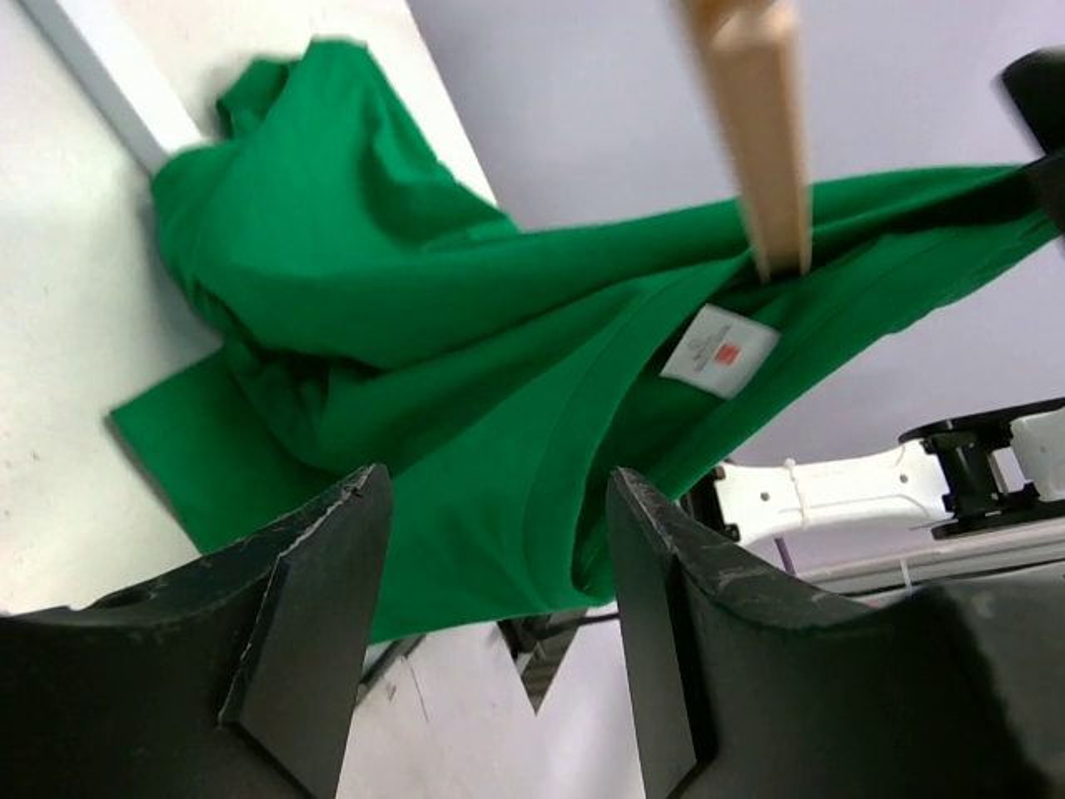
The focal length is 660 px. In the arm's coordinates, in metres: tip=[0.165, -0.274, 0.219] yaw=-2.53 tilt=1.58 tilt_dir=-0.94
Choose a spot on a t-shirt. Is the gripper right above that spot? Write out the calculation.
T-shirt: at (453, 348)
Where the gripper would land: (44, 647)
Offset right in the picture ≈ 0.046 m
Offset up in the picture ≈ 0.113 m
Picture right, in the arm's axes = (cos(yaw), sin(yaw)) = (cos(-2.53), sin(-2.53)) = (-0.819, -0.574)
Picture up, in the arm's axes = (-sin(yaw), cos(yaw)) = (0.574, -0.819)
Move = offset right × picture right + offset up × picture up = 0.046 × (-0.819, -0.574) + 0.113 × (0.574, -0.819) = (0.027, -0.119) m
New position = tip + move = (0.165, -0.274) + (0.027, -0.119) = (0.192, -0.393) m
Length of the move = √(0.027² + (-0.119)²) = 0.122 m
Lined up (within 0.02 m)? 0.122 ≥ 0.02, so no
